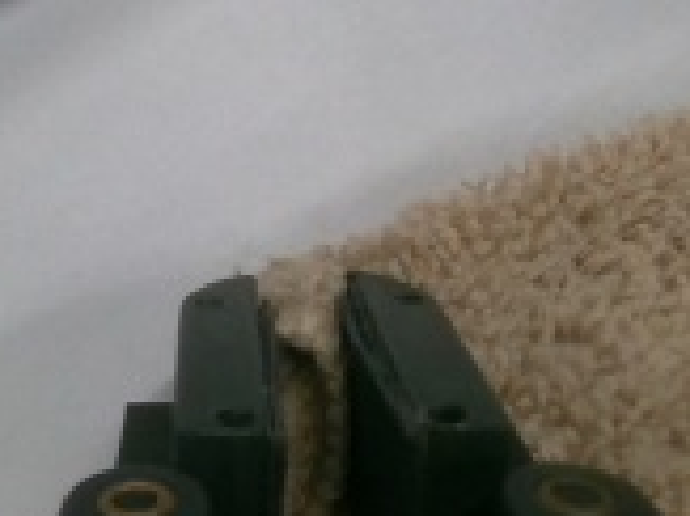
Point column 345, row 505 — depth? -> It's about 8.9 centimeters away.
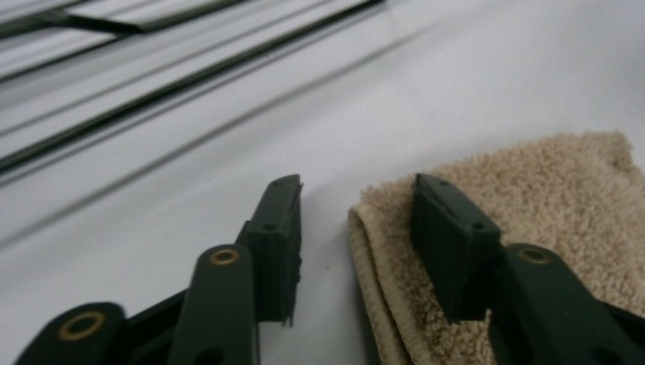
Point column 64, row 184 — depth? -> It's about 11.2 centimeters away.
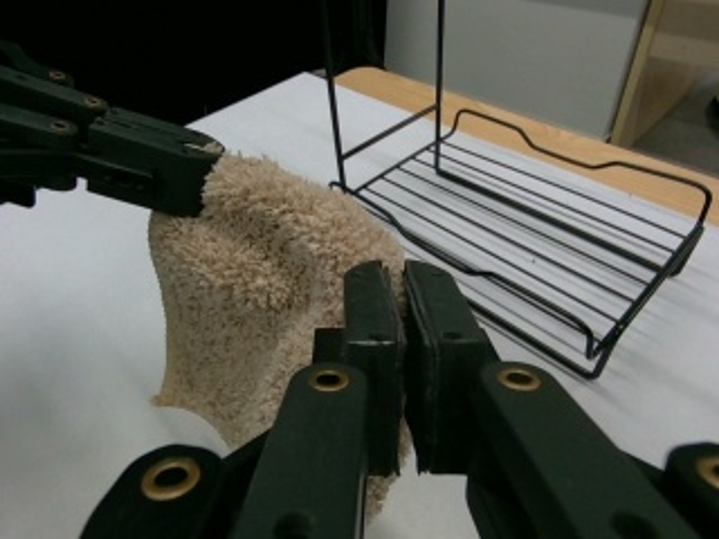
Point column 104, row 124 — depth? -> It's about 15.2 centimeters away.
